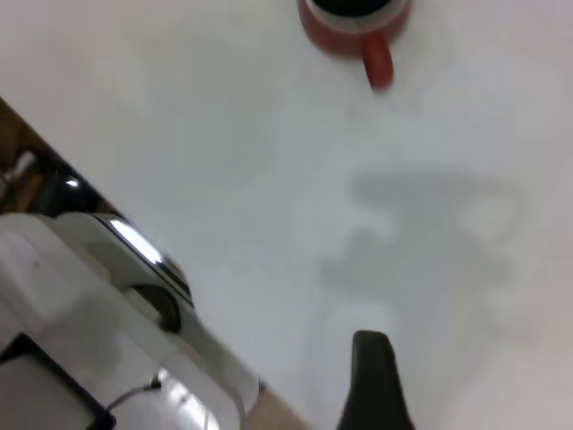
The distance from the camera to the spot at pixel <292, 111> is 51.3 cm.
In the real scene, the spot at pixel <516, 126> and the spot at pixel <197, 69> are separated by 29.7 cm, point to point.
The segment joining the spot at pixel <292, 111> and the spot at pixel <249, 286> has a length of 17.2 cm.
